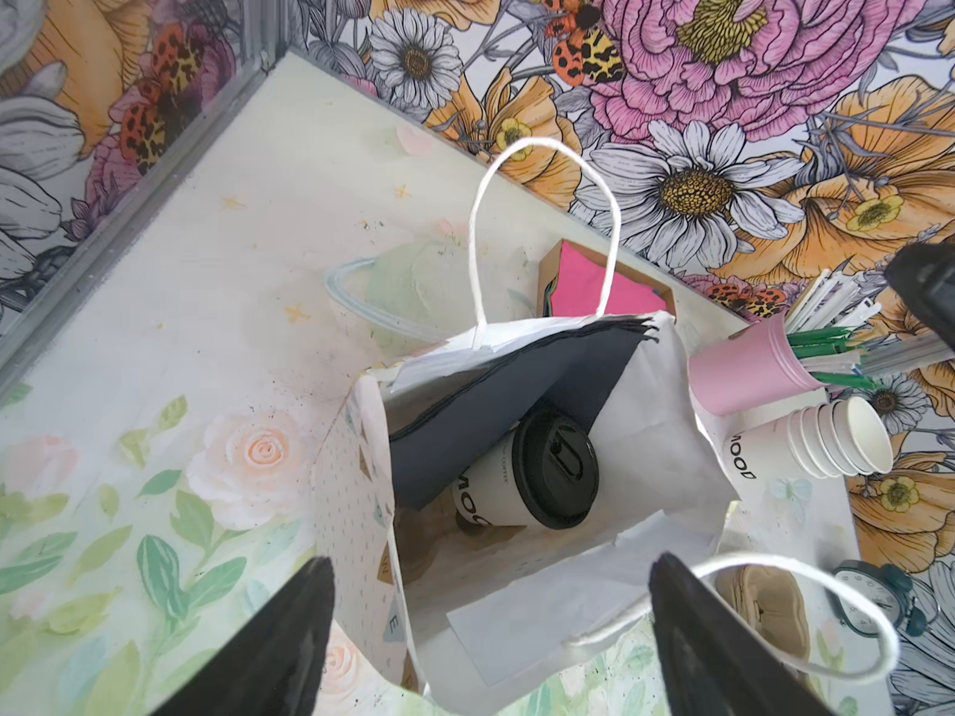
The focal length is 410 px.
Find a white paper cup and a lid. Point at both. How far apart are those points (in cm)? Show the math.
White paper cup: pixel (862, 432), depth ≈ 50.4 cm
Lid: pixel (555, 462), depth ≈ 32.3 cm
Gap in the image plane ≈ 40.8 cm
Depth gap = 50.4 − 32.3 = 18.1 cm
Straight-line distance = √(gap in the image plane² + depth gap²) = √(40.8² + 18.1²) = 44.6 cm
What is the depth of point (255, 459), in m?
0.363
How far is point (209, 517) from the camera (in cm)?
33.3
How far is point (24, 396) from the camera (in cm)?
31.1
